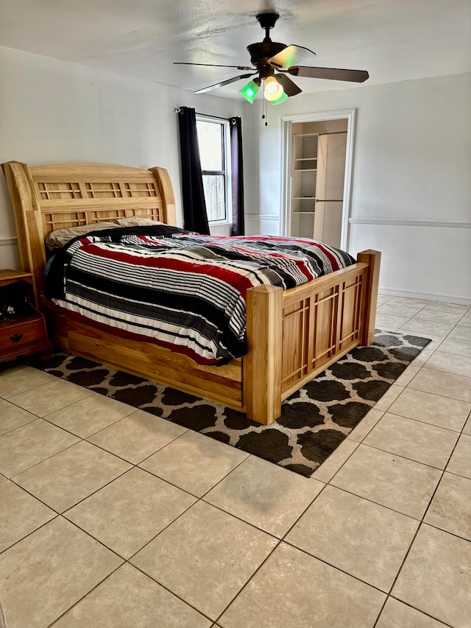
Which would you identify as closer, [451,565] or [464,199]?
[451,565]

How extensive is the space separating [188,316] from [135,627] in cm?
157

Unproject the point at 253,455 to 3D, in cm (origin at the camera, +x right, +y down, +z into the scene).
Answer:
(9, 74, 227)

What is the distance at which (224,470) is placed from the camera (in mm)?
2156

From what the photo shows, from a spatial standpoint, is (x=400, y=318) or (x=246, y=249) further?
(x=400, y=318)

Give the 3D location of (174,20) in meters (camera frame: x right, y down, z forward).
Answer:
(-0.42, -2.01, 3.00)

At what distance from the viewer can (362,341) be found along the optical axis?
3789mm

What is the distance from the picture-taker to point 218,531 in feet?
5.80

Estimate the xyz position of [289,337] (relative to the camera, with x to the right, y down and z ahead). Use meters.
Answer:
(0.34, 0.15, 2.74)

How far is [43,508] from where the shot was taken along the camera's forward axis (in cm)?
192

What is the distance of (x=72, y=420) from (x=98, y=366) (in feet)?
2.72

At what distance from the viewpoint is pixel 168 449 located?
234 centimetres

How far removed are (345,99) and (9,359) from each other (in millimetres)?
4766

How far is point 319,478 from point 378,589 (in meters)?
0.61

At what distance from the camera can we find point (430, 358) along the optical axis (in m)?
3.52

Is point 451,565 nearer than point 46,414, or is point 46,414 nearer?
point 451,565

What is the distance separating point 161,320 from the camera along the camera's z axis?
2.77m

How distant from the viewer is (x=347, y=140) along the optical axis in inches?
216

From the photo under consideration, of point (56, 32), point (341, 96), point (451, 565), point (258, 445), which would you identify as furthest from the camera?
point (341, 96)

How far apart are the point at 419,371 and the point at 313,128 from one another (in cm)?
496

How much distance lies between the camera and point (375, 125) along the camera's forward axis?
17.3 ft

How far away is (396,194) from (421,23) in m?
2.35

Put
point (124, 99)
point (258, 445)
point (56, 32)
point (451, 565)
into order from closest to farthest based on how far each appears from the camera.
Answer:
1. point (451, 565)
2. point (258, 445)
3. point (56, 32)
4. point (124, 99)
